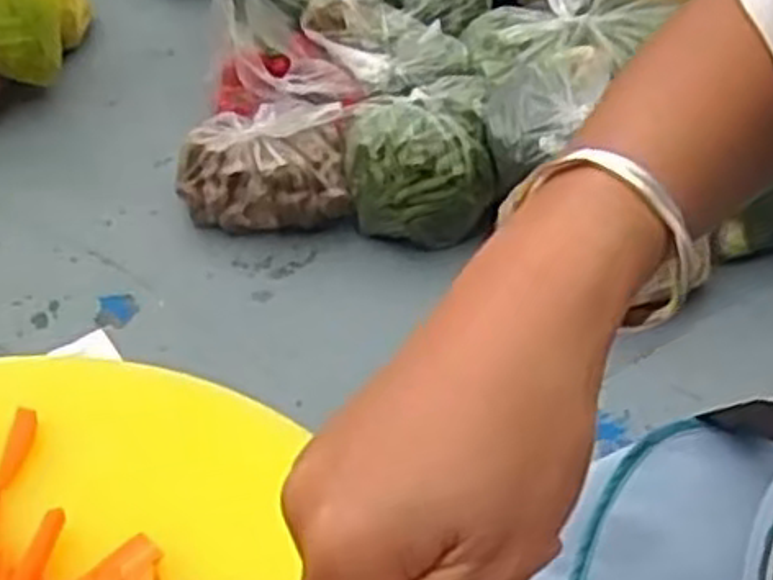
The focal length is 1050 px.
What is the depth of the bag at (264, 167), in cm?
157.6
